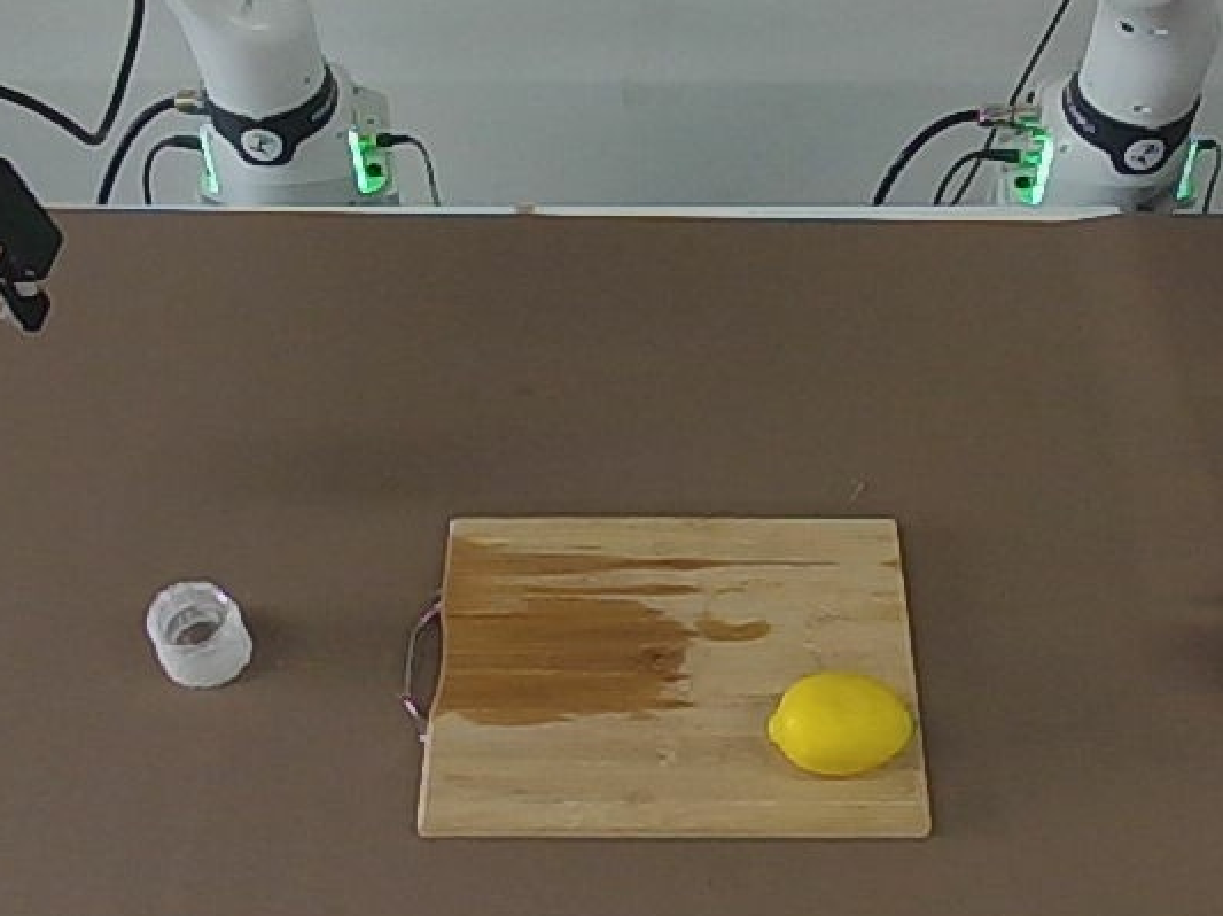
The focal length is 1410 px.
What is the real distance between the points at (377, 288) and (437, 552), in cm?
28.3
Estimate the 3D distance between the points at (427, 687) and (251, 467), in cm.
24.8
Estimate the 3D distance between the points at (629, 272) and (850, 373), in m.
0.21
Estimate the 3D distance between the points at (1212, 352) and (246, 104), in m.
0.86
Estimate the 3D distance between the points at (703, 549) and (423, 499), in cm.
22.0
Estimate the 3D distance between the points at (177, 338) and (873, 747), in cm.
66.6
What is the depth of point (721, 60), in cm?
189.5
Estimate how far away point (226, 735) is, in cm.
94.8
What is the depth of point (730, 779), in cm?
91.7
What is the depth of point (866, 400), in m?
1.13
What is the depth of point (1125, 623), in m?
1.01
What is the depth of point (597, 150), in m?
2.00
